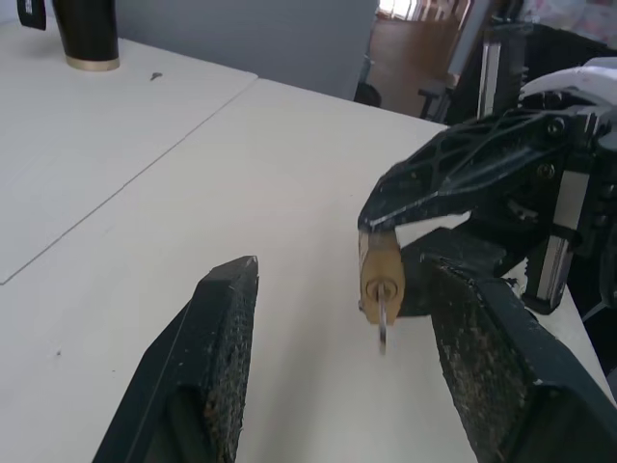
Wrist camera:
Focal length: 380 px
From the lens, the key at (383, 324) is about 9.6 cm away.
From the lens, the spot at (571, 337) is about 28.1 cm away.
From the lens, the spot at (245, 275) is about 9.0 cm away.
